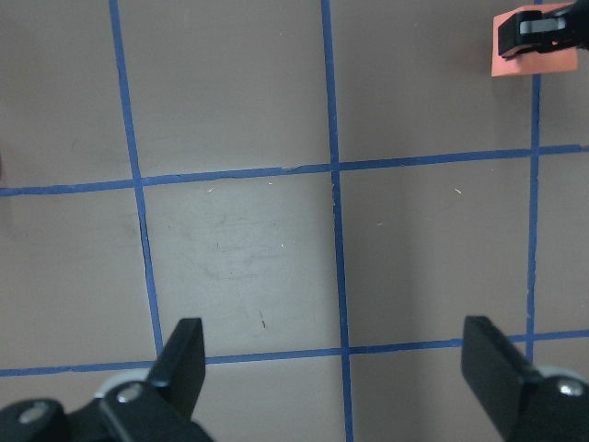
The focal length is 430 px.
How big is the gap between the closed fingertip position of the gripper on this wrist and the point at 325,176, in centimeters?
37.2

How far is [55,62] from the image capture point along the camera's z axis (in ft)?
1.626

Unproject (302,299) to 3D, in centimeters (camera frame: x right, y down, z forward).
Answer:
(0.0, 10.2, 54.7)

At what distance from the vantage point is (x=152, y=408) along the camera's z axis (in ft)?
0.306

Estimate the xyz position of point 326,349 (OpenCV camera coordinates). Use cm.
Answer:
(3.1, 16.8, 55.9)

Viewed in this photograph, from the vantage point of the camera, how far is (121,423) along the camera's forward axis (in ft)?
0.289

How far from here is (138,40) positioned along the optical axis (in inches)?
19.36

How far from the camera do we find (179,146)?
0.513 metres

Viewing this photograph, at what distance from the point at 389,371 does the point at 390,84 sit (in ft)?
1.189

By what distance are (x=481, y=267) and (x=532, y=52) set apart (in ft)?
0.844

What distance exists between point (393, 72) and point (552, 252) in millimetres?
299

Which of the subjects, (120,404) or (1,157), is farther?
(1,157)

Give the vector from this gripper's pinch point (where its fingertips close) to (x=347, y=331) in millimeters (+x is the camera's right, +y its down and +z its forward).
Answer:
(47, 106, 395)

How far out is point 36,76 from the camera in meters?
0.498

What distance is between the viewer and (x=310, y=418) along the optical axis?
1.889 ft

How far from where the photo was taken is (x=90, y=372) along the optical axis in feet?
1.849

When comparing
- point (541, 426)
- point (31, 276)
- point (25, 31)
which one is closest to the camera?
point (541, 426)

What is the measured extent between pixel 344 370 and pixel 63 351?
0.366 metres

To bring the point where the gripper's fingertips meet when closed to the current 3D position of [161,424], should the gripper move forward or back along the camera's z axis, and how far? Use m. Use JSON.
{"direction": "back", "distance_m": 0.077}

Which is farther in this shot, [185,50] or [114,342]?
[114,342]

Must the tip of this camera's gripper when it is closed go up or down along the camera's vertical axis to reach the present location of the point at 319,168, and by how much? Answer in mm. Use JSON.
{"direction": "up", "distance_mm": 101}

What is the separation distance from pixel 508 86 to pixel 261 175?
307mm

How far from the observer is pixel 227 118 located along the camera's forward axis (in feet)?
1.665

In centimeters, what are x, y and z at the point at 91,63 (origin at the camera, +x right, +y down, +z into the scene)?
(-24.3, -18.1, 49.6)

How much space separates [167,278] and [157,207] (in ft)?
0.297

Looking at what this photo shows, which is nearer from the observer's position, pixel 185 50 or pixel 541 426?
pixel 541 426

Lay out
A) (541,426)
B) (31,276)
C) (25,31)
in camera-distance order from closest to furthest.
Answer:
(541,426) → (25,31) → (31,276)
